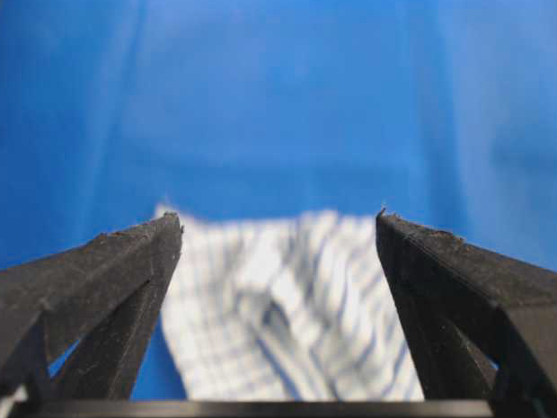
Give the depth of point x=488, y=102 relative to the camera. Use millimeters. 513 millimeters
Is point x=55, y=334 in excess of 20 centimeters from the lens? no
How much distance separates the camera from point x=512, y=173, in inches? 18.7 inches
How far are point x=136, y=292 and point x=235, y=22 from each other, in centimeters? 48.1 centimeters
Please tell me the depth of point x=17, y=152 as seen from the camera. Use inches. 19.5 inches
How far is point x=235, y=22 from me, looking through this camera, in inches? 22.6 inches
